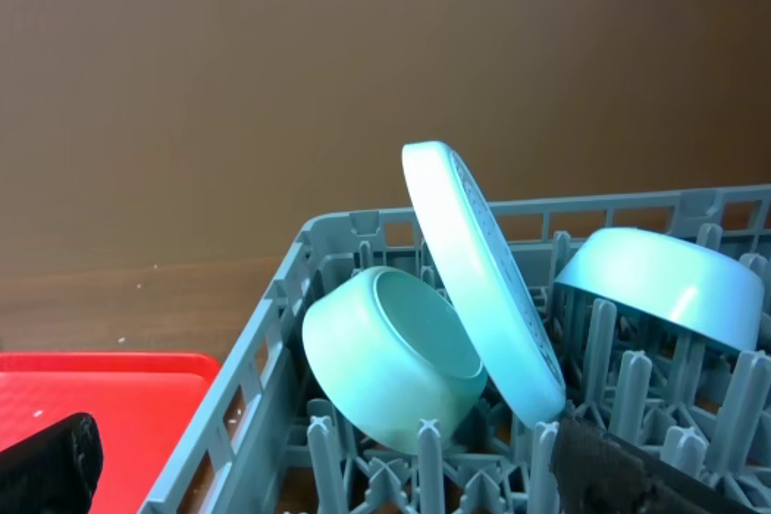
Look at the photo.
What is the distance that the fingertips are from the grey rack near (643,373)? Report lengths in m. 0.217
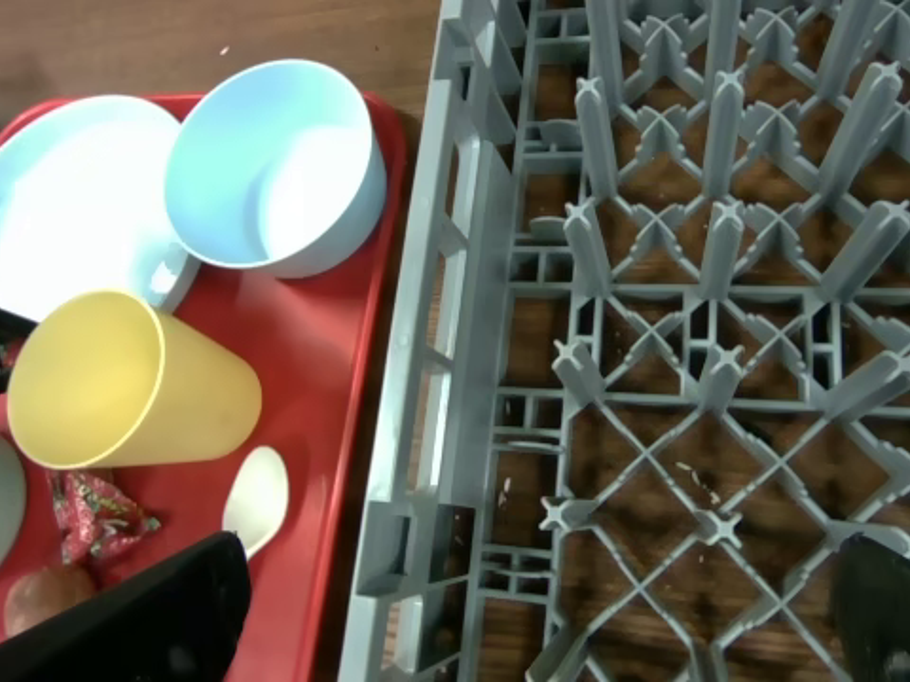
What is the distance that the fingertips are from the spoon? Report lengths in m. 0.267
